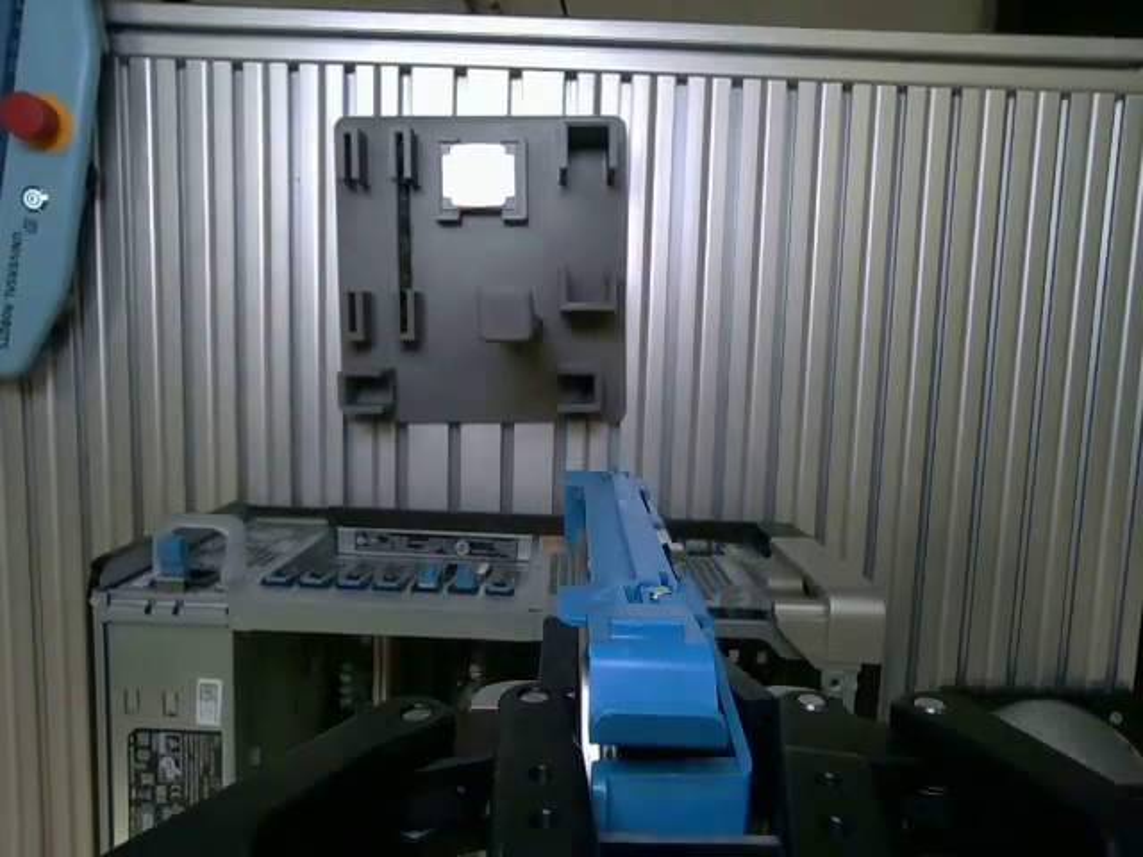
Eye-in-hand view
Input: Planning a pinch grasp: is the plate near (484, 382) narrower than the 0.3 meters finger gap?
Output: Yes.
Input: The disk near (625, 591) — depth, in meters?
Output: The camera is separated from the disk near (625, 591) by 0.140 meters.
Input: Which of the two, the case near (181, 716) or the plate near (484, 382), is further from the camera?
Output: Measured from the camera, the farther of the case near (181, 716) and the plate near (484, 382) is the plate.
